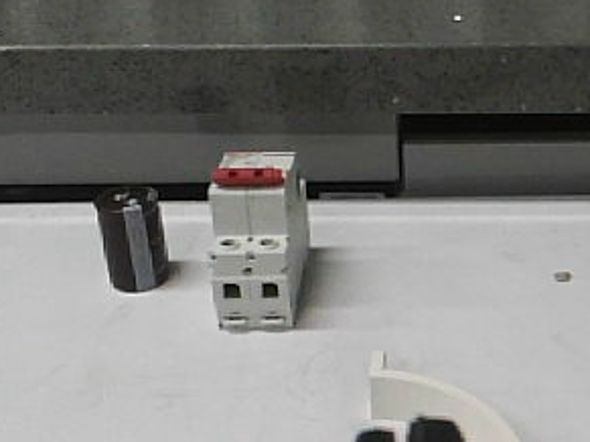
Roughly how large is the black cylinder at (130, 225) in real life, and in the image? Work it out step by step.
Actual size ≈ 5.1 cm
Edge pixels: (124, 188), (141, 290)
Size in pixels = √((141 - 124)² + (290 - 188)²) = 103 px
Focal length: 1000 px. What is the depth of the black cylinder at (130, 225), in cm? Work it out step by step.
Depth = focal length × actual size / size in pixels = 1000 × 5.1 / 103 = 49.5 cm
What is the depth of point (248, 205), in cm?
44.9
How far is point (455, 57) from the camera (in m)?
0.529
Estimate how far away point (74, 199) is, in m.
0.592
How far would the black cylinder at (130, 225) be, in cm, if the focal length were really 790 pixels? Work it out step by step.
Depth = focal length × actual size / size in pixels = 790 × 5.1 / 103 = 39.1 cm
